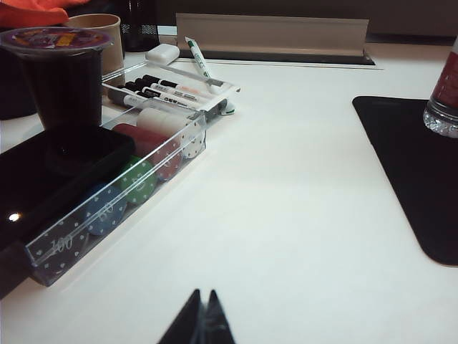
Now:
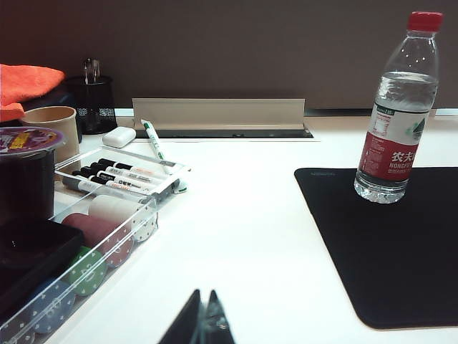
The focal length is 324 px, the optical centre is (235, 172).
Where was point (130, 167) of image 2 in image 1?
[175, 85]
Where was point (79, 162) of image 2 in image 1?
[123, 76]
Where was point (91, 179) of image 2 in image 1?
[137, 93]
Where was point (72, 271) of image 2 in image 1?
[124, 179]
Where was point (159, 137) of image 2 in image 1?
[205, 57]
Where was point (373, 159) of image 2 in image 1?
[453, 85]
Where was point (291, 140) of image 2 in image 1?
[349, 67]
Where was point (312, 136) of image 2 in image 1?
[373, 63]
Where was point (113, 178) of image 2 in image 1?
[158, 95]
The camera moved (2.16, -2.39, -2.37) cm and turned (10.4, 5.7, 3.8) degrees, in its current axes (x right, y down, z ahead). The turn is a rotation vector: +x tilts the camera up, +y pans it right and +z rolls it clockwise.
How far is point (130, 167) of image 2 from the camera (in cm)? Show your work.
Same point in image 1: (175, 85)
Lens distortion: small
Corrected for the turn = (175, 85) rotated by (-10.4, -5.7, -3.8) degrees = (140, 150)
Shift in y = 150 - 167 = -17 px
Pixels from centre = 150 - 172 = -22 px
Depth = (focal length * move down - pixels from centre * move ahead) / shift = (324 * (-2.39) - (-22) * (-2.37)) / (-17) = (-774.36 - 52.14) / (-17) = -826.5 / (-17) = 48.6 cm
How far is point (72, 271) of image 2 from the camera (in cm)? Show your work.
Same point in image 1: (124, 179)
Lens distortion: small
Corrected for the turn = (124, 179) rotated by (-10.4, -5.7, -3.8) degrees = (86, 249)
Shift in y = 249 - 271 = -22 px
Pixels from centre = 249 - 172 = 77 px
Depth = (focal length * move down - pixels from centre * move ahead) / shift = (324 * (-2.39) - 77 * (-2.37)) / (-22) = (-774.36 - (-182.49)) / (-22) = -591.87 / (-22) = 26.9 cm
